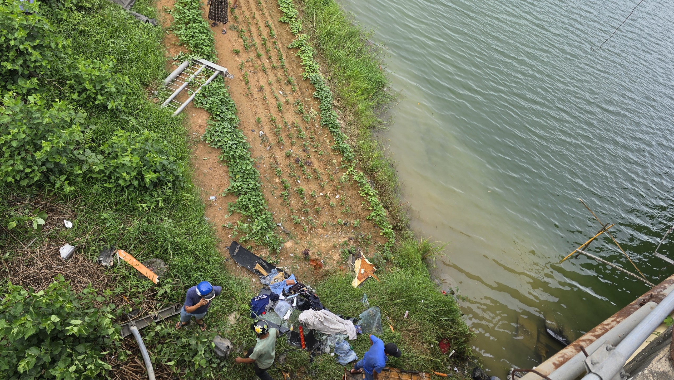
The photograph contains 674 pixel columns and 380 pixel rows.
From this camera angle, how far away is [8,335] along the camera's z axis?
3.54 meters

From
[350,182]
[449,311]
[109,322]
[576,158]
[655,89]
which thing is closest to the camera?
[109,322]

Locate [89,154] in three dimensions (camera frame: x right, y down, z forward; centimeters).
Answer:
(-391, -55, 544)

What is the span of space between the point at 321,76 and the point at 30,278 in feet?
24.7

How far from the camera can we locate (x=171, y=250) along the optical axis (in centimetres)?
546

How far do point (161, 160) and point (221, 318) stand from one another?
2764 mm

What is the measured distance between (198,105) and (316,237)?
12.4 ft

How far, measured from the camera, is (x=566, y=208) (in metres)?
9.83

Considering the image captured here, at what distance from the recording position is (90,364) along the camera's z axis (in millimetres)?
3854

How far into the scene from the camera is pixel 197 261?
5590mm

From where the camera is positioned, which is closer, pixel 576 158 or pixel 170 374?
pixel 170 374

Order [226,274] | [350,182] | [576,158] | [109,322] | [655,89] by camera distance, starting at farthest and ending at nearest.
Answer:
1. [655,89]
2. [576,158]
3. [350,182]
4. [226,274]
5. [109,322]

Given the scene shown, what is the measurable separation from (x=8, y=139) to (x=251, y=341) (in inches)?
174

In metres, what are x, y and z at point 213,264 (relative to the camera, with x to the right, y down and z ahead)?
(-2.03, 1.23, 5.69)

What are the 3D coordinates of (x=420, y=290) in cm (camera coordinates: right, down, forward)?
(165, 198, 679)

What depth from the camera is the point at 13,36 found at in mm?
5473

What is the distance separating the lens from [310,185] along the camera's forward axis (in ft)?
25.3

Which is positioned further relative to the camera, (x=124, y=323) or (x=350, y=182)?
(x=350, y=182)

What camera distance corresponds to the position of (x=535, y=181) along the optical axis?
1009 centimetres

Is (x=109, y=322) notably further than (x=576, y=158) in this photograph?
No

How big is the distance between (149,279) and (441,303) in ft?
17.1

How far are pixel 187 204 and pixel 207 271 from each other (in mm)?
1295

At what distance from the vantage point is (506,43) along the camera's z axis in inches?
525
